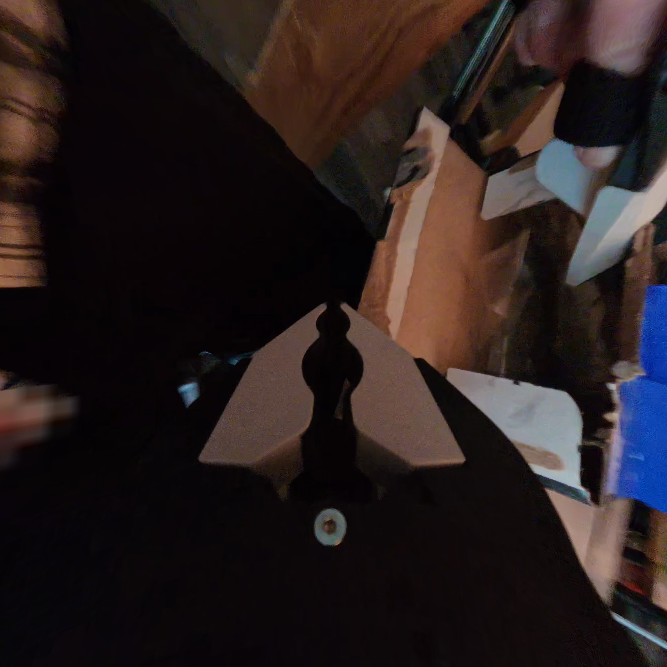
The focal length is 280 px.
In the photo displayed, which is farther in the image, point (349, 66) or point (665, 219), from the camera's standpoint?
point (349, 66)

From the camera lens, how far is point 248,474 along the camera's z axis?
62 mm

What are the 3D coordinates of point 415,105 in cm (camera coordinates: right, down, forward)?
(35.7, -99.2, 121.6)

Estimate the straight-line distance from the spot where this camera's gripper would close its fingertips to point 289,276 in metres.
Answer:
0.096

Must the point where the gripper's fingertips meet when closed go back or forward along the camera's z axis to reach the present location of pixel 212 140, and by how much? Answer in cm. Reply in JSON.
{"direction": "forward", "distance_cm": 4.8}

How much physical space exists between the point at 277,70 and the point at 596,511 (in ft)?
2.963

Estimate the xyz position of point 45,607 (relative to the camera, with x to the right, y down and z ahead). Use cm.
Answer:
(-13.4, 12.7, 13.0)

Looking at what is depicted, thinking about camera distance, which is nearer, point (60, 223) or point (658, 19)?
point (658, 19)

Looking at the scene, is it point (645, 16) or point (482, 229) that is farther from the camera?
point (482, 229)

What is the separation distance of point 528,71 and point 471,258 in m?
1.696

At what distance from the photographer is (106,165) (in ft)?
0.517

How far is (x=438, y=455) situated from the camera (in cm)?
6.6

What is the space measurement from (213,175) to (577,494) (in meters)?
0.278

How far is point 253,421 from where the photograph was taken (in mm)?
73

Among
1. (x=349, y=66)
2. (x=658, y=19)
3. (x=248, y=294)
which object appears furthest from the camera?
(x=349, y=66)

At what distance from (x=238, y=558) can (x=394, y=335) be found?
0.118m

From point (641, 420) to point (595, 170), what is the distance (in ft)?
1.340

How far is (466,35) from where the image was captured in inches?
55.33

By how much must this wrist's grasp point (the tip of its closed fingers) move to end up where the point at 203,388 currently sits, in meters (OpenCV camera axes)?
(-0.089, 0.052, 0.036)

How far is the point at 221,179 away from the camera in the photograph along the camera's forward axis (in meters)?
0.202

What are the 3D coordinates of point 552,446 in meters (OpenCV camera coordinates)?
(0.100, 0.052, 0.128)

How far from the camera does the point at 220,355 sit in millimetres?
202

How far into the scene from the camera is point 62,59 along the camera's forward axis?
0.145 metres

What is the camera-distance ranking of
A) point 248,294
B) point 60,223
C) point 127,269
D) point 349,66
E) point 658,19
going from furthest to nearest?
point 349,66
point 248,294
point 127,269
point 60,223
point 658,19

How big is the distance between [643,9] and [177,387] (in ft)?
0.899

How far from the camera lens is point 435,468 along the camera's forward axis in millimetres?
63

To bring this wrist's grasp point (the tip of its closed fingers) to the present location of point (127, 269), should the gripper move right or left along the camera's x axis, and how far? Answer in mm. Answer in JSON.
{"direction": "left", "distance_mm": 122}
